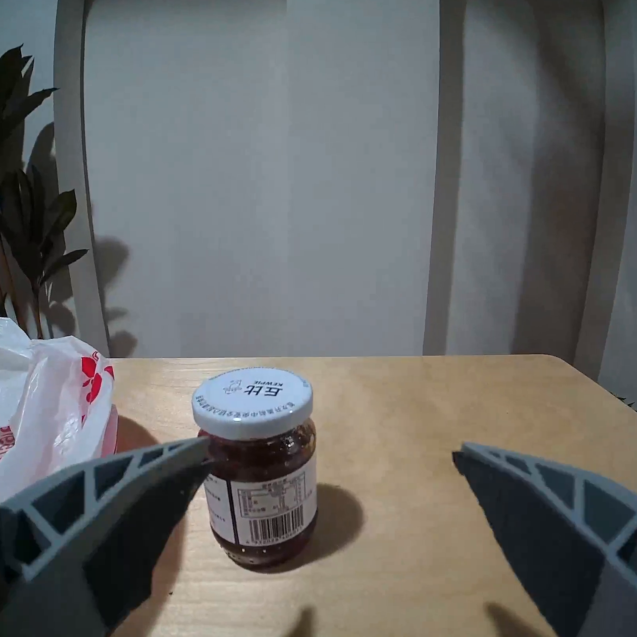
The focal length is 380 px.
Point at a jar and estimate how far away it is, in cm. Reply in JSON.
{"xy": [252, 412], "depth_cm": 15.8}
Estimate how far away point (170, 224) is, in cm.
144.5
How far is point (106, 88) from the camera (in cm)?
127.3
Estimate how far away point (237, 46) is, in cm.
126.1
